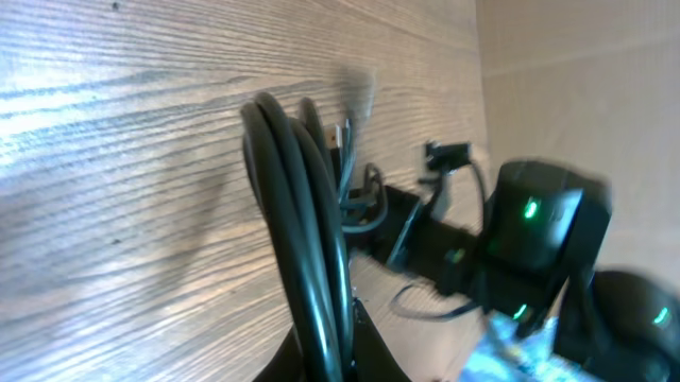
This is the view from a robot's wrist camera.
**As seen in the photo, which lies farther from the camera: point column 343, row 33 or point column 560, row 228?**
point column 343, row 33

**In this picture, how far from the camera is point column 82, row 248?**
around 201mm

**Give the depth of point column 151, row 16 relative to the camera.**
around 234mm

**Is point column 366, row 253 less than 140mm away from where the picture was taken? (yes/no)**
no

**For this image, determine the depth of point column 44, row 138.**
around 189mm

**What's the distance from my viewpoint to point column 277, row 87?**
around 321mm

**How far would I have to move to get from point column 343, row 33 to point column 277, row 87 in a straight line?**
around 134mm

